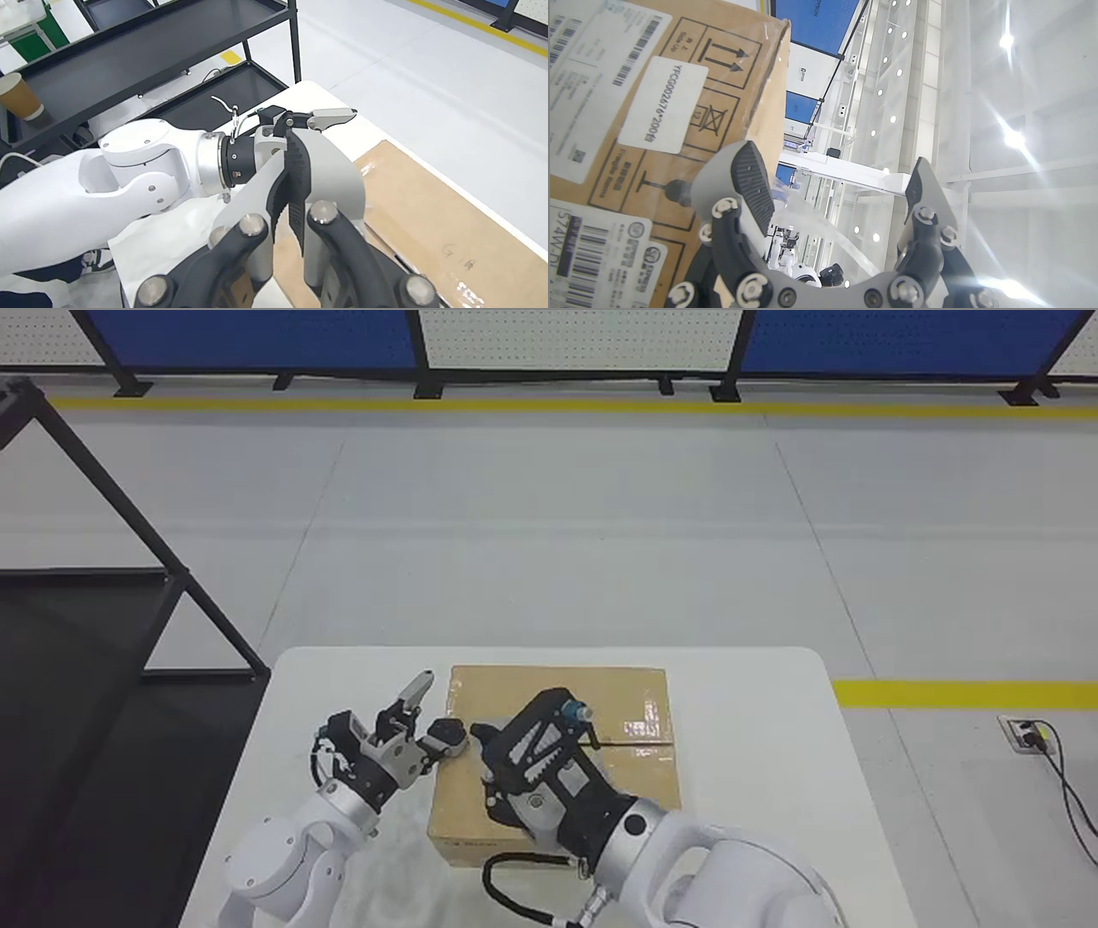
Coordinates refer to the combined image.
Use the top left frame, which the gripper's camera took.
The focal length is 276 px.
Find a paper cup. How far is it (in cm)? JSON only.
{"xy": [15, 97], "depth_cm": 54.0}
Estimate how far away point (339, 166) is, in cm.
10.1
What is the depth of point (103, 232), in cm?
26.7
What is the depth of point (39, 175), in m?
0.257
